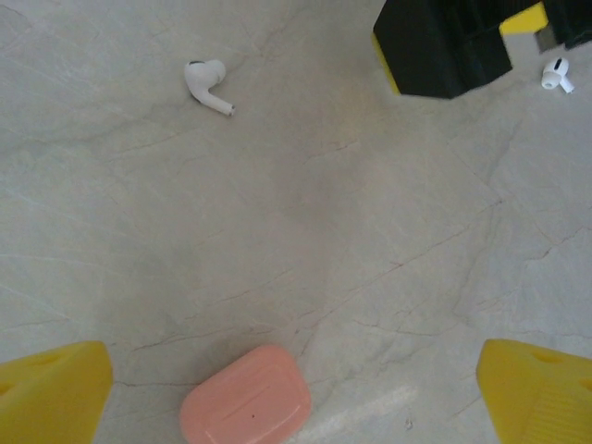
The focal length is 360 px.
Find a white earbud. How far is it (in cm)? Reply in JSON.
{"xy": [556, 71], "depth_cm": 27.4}
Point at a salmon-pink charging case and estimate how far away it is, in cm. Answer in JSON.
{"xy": [253, 402], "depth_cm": 17.2}
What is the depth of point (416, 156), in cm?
23.8
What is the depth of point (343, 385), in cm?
20.3
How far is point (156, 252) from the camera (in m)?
0.181
